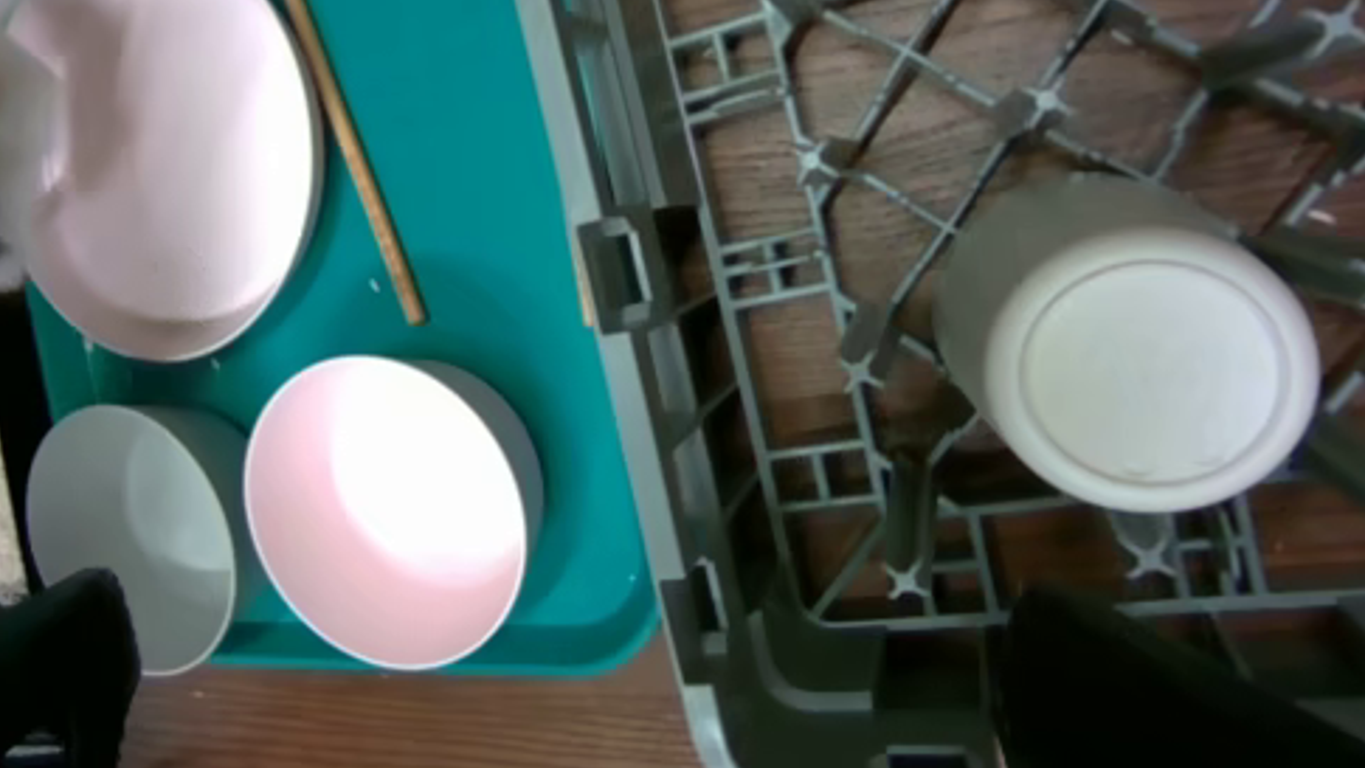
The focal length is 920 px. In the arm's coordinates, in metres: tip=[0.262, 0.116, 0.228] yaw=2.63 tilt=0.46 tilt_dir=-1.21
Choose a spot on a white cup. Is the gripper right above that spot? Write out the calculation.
White cup: at (1124, 336)
Where the gripper would land: (811, 307)
Error right in the picture ~ 0.069 m
Error up in the picture ~ 0.016 m, after correcting for the viewing angle (in raw pixels, the point is below the landing spot)
Picture right, in the arm's axes = (cos(yaw), sin(yaw)) = (cos(2.63), sin(2.63)) = (-0.872, 0.490)
Picture up, in the arm's axes = (-sin(yaw), cos(yaw)) = (-0.490, -0.872)
Move = error right * picture right + error up * picture up = 0.069 * (-0.872, 0.490) + 0.016 * (-0.490, -0.872) = (-0.068, 0.020) m
Target = tip + move = (0.262, 0.116) + (-0.068, 0.020) = (0.194, 0.136) m
Distance to move = sqrt((-0.068)**2 + 0.020**2) = 0.071 m
Lined up (within 0.02 m)? 0.071 >= 0.02, so no
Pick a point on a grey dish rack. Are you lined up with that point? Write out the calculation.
Grey dish rack: at (837, 575)
Where the gripper would land: (811, 307)
Error right in the picture ~ 0.013 m
Error up in the picture ~ -0.088 m
Picture right, in the arm's axes = (cos(yaw), sin(yaw)) = (cos(2.63), sin(2.63)) = (-0.872, 0.490)
Picture up, in the arm's axes = (-sin(yaw), cos(yaw)) = (-0.490, -0.872)
Move = error right * picture right + error up * picture up = 0.013 * (-0.872, 0.490) + (-0.088) * (-0.490, -0.872) = (0.032, 0.083) m
Target = tip + move = (0.262, 0.116) + (0.032, 0.083) = (0.294, 0.199) m
Distance to move = sqrt(0.032**2 + 0.083**2) = 0.089 m
Lined up (within 0.02 m)? 0.089 >= 0.02, so no
